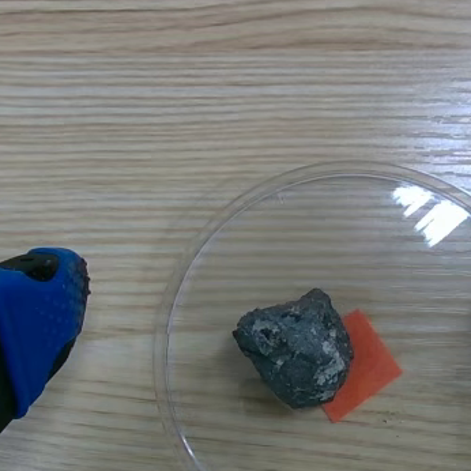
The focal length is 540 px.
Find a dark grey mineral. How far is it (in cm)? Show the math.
Pixel: (297, 340)
Edges: (276, 306), (324, 402)
Span in pixels = √((324 - 276)² + (402 - 306)²) = 107 px
True span ≈ 2.4 cm
Distance from the camera = focal length · true span / span in pixels = 540 · 2.4 / 107 = 12.1 cm
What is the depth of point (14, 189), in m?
0.146
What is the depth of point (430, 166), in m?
0.133
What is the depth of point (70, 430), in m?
0.137
